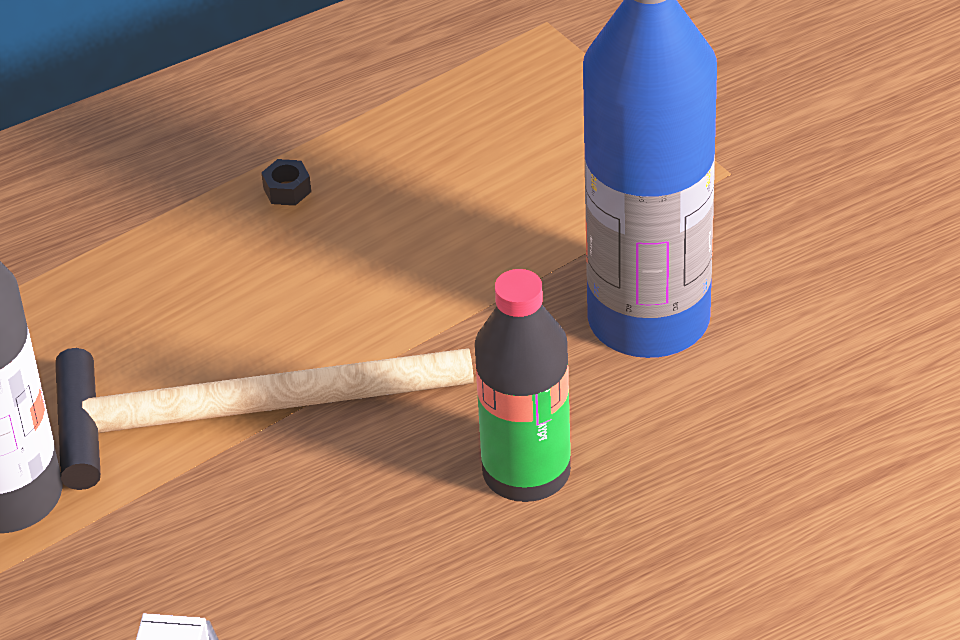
Q: Would you say the spot at pixel (818, 180) sits under 3ft away from the camera? Answer yes or no.
A: no
Q: Of the two, the bottle at (523, 393) and the nut at (285, 174), which one is farther back?
A: the nut
Q: Could you estimate how far the hammer at (225, 398) is from the camera?
A: 6.2ft
Q: Report the depth value at the spot at pixel (131, 488).
A: 6.2ft
Q: Compute the depth difference, the spot at pixel (577, 57) minus the spot at pixel (565, 611).
A: 1.3ft
Q: Can you tell how far the spot at pixel (468, 377) is from the camera?
A: 6.3ft
Q: 10ft — is the spot at pixel (90, 384) closer than that to the camera? Answer yes or no.
A: yes
